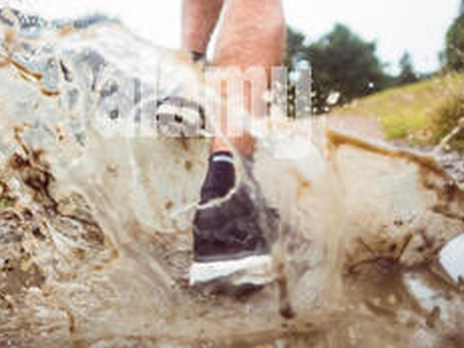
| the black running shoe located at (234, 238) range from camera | 22.8 inches. |
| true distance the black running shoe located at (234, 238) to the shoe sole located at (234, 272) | 1.5 inches. |
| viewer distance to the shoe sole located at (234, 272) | 22.0 inches. |
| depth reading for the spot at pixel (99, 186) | 23.9 inches. |
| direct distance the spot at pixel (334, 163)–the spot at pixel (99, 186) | 10.5 inches. |
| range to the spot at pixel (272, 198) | 22.7 inches. |
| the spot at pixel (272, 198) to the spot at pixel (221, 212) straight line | 2.3 inches. |
